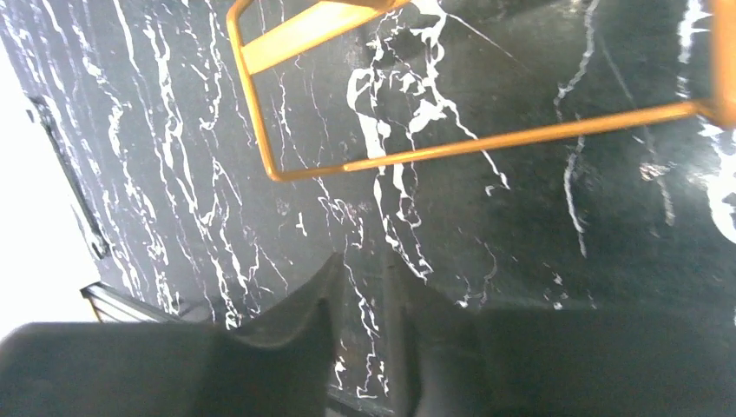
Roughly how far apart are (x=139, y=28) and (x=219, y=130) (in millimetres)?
110

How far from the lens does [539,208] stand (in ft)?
0.50

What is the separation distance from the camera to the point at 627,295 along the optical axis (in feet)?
0.47

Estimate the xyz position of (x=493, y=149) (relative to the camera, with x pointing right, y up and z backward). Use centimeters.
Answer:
(5.1, 2.6, -15.4)

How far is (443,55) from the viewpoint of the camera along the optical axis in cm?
15.4

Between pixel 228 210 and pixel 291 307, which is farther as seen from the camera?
pixel 228 210

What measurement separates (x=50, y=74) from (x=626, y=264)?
0.57m

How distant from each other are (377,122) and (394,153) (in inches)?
0.67

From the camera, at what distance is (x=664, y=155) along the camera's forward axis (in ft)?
0.40

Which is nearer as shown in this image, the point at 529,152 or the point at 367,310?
the point at 529,152

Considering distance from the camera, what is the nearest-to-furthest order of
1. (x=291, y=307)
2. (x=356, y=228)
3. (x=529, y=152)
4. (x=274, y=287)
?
(x=291, y=307) < (x=529, y=152) < (x=356, y=228) < (x=274, y=287)

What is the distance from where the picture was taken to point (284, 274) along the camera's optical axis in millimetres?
275

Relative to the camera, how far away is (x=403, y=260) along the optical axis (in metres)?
0.20

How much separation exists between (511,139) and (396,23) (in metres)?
0.07

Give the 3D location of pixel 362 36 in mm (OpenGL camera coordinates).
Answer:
(-3, 81, -173)

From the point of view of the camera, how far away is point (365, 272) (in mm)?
223

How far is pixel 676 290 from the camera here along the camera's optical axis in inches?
5.19

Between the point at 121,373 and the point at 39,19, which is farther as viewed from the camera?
the point at 39,19

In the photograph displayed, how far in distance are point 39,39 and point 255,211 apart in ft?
1.20

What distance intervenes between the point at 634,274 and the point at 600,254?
0.01m

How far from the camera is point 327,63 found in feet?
0.62

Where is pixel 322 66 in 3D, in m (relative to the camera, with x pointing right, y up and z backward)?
(-0.024, 0.075, -0.192)

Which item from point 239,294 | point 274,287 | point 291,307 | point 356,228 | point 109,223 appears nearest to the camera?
point 291,307
